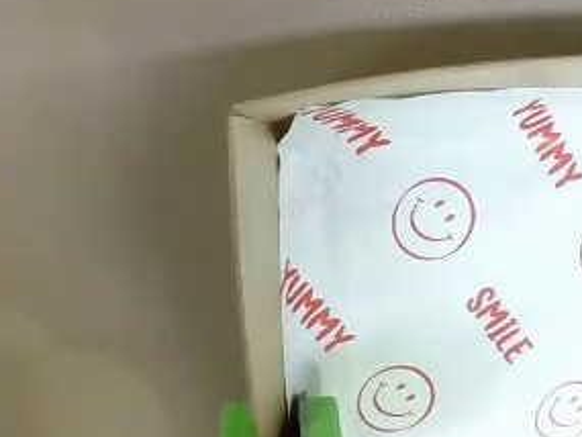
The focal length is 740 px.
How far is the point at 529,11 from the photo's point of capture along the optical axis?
0.464ft

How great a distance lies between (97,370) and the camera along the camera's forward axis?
155mm

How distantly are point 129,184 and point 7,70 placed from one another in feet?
0.11

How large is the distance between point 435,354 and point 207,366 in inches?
1.97

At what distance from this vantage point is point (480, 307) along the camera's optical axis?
15.6 centimetres

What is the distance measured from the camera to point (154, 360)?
15.6cm

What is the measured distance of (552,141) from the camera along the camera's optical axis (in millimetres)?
145

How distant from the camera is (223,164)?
14.5cm

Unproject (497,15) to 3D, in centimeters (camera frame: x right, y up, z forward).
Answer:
(4.1, 4.1, 14.1)

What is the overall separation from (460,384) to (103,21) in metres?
0.11

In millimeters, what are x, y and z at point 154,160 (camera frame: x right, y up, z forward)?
(-27, 11, 143)

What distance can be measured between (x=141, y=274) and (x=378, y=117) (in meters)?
0.06

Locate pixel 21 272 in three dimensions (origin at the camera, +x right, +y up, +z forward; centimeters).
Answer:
(-5.6, -1.1, 14.7)

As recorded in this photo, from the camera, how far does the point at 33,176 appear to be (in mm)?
141

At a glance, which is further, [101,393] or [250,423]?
[101,393]

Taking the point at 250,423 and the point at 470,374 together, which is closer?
the point at 250,423

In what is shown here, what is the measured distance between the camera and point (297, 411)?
14.9cm

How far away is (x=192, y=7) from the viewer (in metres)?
0.14

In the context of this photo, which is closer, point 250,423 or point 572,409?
point 250,423

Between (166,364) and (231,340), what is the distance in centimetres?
1.5

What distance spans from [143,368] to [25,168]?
5.0cm
